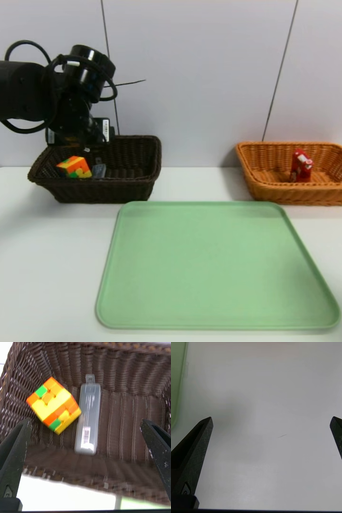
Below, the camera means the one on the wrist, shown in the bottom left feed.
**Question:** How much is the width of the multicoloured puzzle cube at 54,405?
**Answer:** About 7.9 centimeters.

